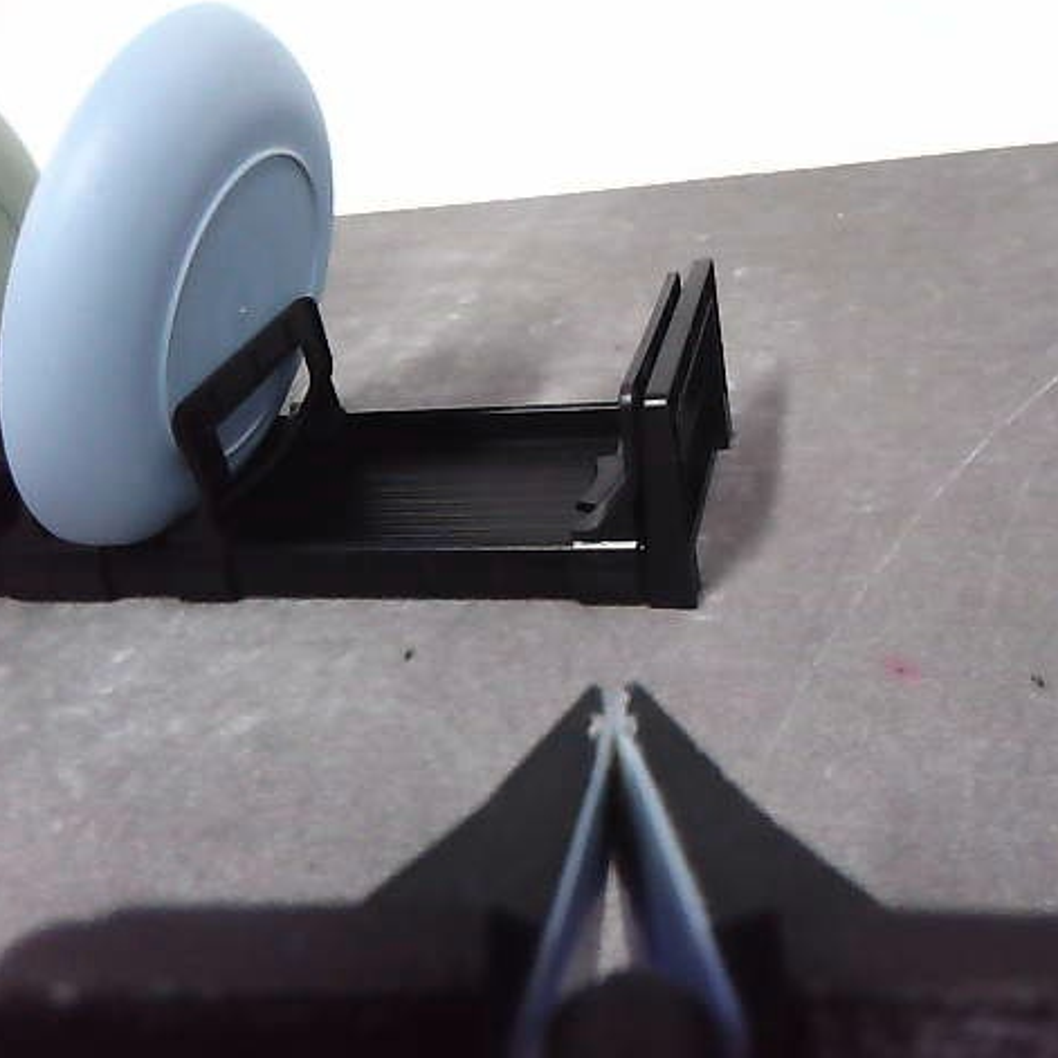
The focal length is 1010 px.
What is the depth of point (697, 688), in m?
0.306
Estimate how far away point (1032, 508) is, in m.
0.355
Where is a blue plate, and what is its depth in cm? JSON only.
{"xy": [160, 272], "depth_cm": 30.8}
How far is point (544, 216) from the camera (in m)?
0.734
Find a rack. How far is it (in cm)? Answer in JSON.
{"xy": [463, 508], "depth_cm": 40.3}
